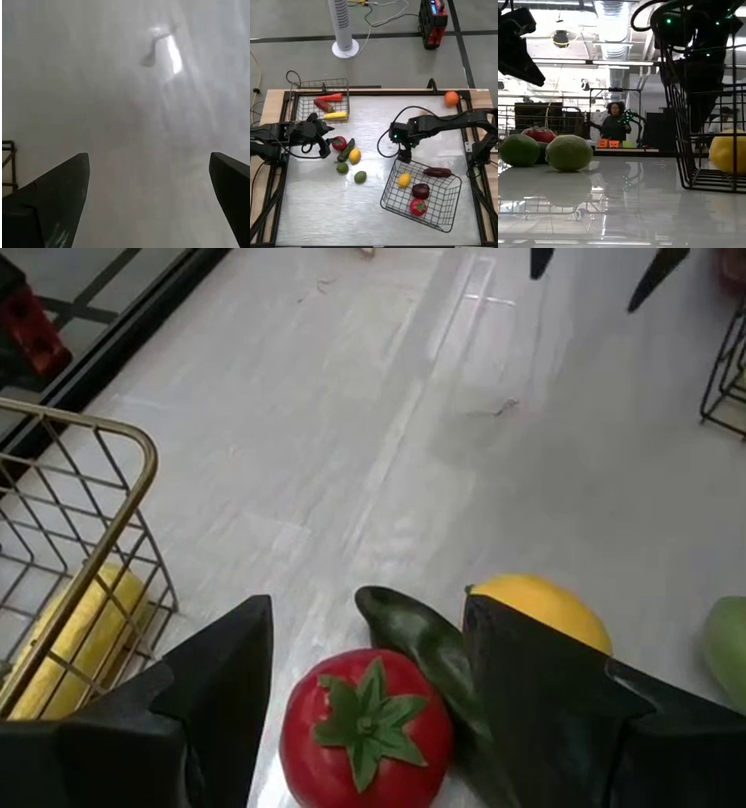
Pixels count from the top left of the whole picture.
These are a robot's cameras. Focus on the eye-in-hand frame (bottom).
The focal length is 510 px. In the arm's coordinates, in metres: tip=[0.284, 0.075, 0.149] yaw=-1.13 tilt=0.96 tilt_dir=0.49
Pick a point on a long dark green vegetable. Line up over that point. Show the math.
Long dark green vegetable: pixel (419, 644)
Where the gripper would land: (365, 729)
Gap right in the image ≈ 0.026 m
Gap up in the image ≈ 0.044 m
Image right, in the arm's axes = (cos(yaw), sin(yaw)) = (cos(-1.13), sin(-1.13)) = (0.427, -0.904)
Image up, in the arm's axes = (-sin(yaw), cos(yaw)) = (0.904, 0.427)
Move = gap right * image right + gap up * image up = 0.026 * (0.427, -0.904) + 0.044 * (0.904, 0.427) = (0.051, -0.005) m
New position = tip + move = (0.284, 0.075) + (0.051, -0.005) = (0.335, 0.070) m
Distance to move = sqrt(0.051^2 + (-0.005)^2) = 0.051 m
Lined up to begin with (within 0.02 m)? 0.051 >= 0.02, so no
